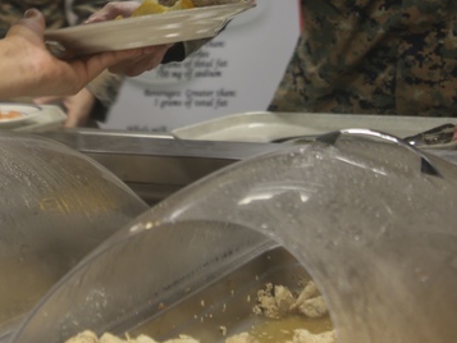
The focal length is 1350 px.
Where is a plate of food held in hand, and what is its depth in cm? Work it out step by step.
Location: (146, 28)
Endpoints: (49, 44), (254, 5)
Size in the image = √((254 - 49)² + (44 - 5)²) = 209 px
Real size ≈ 22.5 cm
Depth = focal length × real size / size in the image = 1350 × 22.5 / 209 = 145.3 cm
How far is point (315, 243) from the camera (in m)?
1.252
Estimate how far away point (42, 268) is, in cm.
151.0
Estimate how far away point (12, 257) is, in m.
1.498
